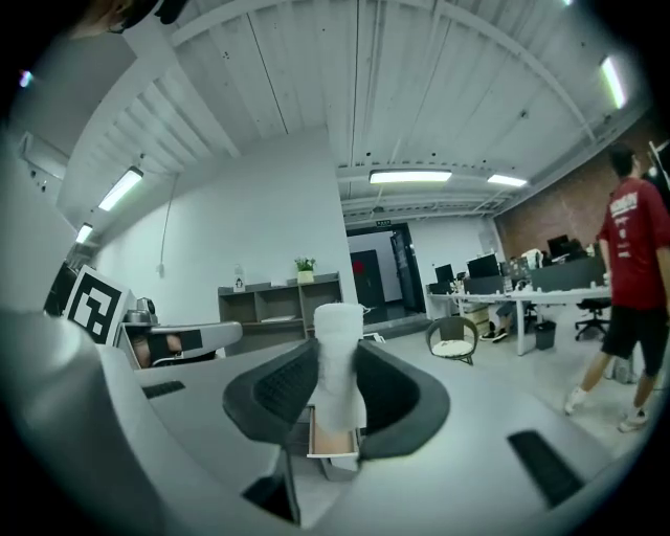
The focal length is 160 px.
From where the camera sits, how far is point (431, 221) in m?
3.422

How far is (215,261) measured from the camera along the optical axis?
1.097 meters

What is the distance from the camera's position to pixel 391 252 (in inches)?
152.22

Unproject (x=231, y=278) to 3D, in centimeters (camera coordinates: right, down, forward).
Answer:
(-80.3, 11.9, 106.7)

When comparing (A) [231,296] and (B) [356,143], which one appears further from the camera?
(B) [356,143]

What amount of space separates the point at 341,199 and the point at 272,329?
2334 mm

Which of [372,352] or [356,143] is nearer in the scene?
[372,352]

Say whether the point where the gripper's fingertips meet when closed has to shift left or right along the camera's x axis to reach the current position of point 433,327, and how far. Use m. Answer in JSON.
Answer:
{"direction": "right", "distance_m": 1.036}

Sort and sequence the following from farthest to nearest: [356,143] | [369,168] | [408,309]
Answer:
[408,309] > [369,168] > [356,143]

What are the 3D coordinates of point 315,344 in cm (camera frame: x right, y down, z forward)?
(-1.5, 5.7, 10.2)

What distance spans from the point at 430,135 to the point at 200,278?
2.850m

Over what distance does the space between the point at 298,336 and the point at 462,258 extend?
3983 millimetres

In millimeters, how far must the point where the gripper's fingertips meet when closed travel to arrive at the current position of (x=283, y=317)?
932

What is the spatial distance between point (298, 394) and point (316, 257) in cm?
100.5

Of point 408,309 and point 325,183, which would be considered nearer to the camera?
point 325,183

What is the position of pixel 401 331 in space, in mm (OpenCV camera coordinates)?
(1321, 1408, 2985)

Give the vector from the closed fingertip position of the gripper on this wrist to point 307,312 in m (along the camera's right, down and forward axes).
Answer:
(-0.184, 0.258, 0.855)

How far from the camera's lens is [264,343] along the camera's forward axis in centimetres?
97.7

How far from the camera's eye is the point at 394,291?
12.100 feet

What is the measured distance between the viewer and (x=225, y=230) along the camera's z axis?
1.139 metres

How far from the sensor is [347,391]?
0.102 metres

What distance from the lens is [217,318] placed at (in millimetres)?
1015

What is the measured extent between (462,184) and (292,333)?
11.633ft

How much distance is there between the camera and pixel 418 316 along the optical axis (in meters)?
3.127

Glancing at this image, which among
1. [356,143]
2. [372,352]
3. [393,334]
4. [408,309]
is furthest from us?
[408,309]

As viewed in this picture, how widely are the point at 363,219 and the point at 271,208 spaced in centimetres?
239.8

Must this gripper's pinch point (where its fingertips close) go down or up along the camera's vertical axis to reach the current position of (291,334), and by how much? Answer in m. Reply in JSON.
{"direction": "down", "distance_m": 0.425}
